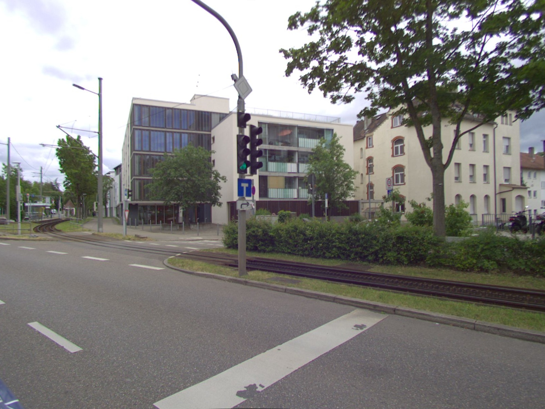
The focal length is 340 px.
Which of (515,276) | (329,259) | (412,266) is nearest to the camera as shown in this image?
(515,276)

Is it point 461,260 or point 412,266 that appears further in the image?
point 412,266

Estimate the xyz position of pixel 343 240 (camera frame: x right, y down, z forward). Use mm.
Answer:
(2160, 1077, 10565)

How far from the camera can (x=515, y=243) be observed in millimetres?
8150

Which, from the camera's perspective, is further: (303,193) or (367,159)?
(367,159)

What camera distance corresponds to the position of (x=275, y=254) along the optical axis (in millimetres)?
11662

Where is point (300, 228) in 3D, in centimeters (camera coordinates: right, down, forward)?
(93, 78, 1141)

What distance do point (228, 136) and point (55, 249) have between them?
23.2 metres

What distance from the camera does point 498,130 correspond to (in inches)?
1633

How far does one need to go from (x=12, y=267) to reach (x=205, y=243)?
9.15m

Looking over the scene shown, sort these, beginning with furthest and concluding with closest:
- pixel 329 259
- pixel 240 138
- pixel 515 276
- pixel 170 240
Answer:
1. pixel 240 138
2. pixel 170 240
3. pixel 329 259
4. pixel 515 276

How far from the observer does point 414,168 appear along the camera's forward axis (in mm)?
40300

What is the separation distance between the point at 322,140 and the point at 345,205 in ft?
20.0

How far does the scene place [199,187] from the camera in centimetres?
2815

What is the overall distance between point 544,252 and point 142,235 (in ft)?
71.4

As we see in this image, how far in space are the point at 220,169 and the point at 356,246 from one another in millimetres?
28322

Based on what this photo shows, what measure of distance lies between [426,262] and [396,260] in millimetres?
746

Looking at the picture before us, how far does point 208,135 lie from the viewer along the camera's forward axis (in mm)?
40271

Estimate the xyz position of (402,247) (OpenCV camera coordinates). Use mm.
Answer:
(3598, 1167, 9695)

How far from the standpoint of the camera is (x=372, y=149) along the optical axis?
4631cm

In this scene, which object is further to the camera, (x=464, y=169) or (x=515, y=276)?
(x=464, y=169)

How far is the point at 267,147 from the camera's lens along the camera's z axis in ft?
115

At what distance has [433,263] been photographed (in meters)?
8.98
